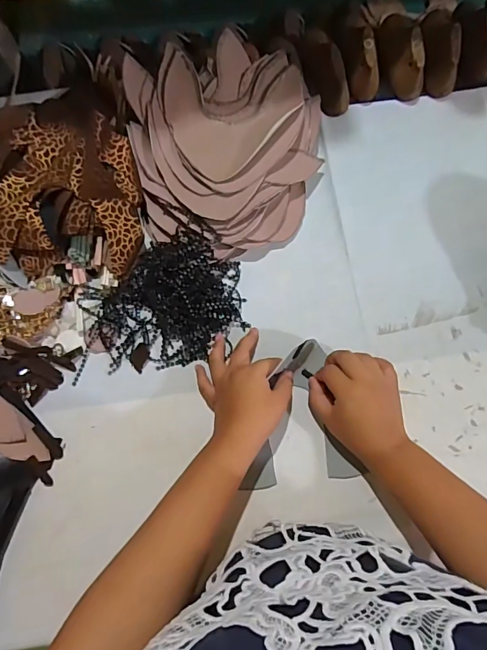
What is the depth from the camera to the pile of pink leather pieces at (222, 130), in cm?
52.4
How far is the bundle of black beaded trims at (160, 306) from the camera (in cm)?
49.3
